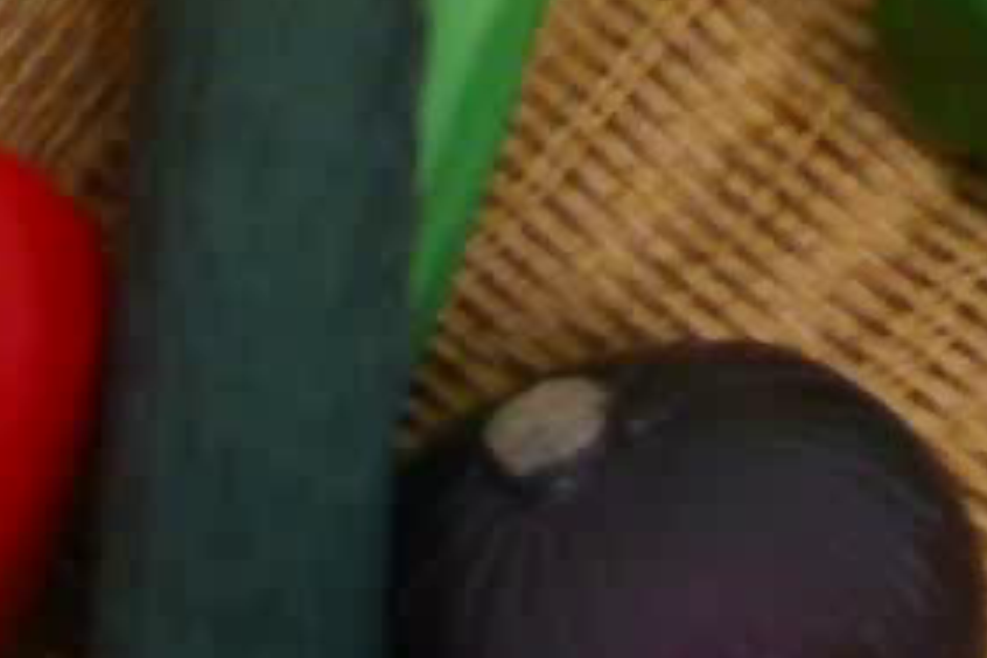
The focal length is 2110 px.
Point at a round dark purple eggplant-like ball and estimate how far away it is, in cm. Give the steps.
Pixel: (687, 628)
Edge pixels: (392, 637), (986, 654)
Apparent size = √((986 − 392)² + (654 − 637)²) = 594 px
Real size ≈ 7.2 cm
Depth = focal length × real size ÷ apparent size = 2110 × 7.2 ÷ 594 = 25.6 cm
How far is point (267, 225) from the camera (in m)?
0.261
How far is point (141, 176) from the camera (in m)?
0.276
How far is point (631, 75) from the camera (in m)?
0.333
